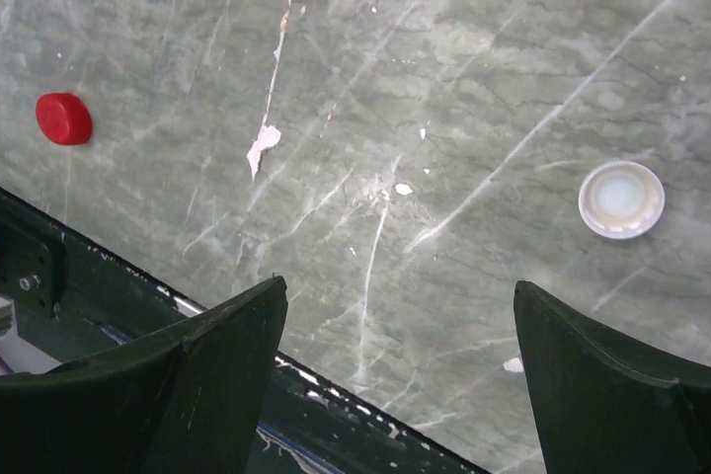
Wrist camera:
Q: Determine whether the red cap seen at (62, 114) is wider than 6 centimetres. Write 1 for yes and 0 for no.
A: 0
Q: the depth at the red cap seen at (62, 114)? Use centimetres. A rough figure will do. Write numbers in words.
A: Twenty-six centimetres.
